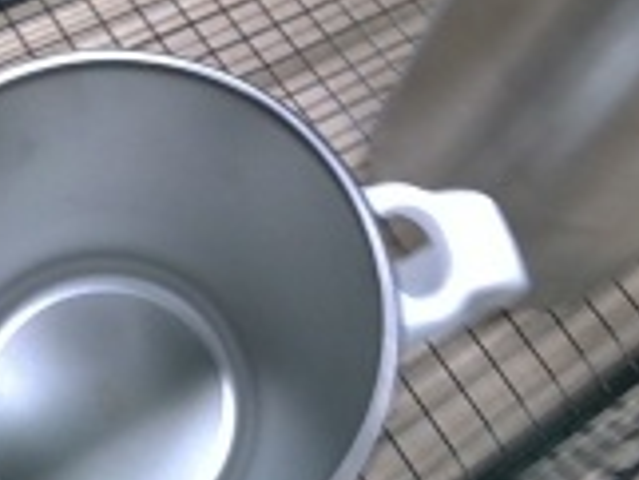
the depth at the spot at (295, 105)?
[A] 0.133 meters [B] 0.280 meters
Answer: [B] 0.280 meters
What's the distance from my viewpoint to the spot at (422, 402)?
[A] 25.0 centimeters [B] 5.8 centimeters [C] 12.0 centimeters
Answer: [A] 25.0 centimeters
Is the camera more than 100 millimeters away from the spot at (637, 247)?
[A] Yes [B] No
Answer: [A] Yes
